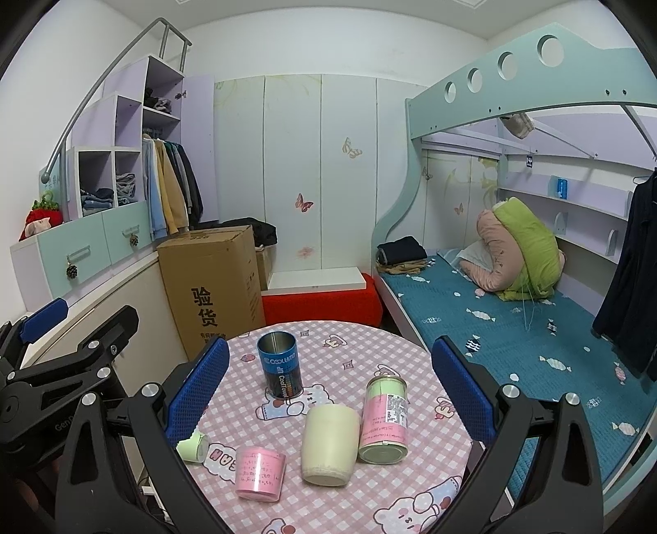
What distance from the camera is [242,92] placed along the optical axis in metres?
1.408

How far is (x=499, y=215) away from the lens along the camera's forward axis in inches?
52.43

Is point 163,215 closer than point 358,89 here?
Yes

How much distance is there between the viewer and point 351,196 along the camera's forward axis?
1752mm

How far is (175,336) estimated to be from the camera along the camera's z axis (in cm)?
118.8

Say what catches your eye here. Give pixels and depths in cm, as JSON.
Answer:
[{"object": "small green cup", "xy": [193, 446], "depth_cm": 25.3}, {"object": "pink cup", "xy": [260, 473], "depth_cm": 22.5}, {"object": "blue tin", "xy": [281, 370], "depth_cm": 38.4}, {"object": "cream cup", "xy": [329, 444], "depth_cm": 26.2}, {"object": "pink checked cloth", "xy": [361, 353], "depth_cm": 53.2}]

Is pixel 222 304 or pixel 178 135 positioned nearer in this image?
pixel 222 304

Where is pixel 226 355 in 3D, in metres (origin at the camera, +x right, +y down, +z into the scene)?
(-0.047, 0.041, 0.105)

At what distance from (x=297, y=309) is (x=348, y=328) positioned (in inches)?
38.91

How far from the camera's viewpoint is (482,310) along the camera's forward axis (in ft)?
3.804

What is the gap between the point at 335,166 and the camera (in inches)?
65.69

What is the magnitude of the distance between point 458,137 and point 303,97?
1194 millimetres

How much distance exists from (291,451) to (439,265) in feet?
5.699

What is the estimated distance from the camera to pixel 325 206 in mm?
1762

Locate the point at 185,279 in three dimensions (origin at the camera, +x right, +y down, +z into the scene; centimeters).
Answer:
(-69.4, 5.7, 109.7)

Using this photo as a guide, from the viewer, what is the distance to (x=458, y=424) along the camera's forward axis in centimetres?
31.8

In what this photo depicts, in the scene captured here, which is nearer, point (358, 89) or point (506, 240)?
point (506, 240)

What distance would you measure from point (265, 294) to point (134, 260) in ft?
2.771
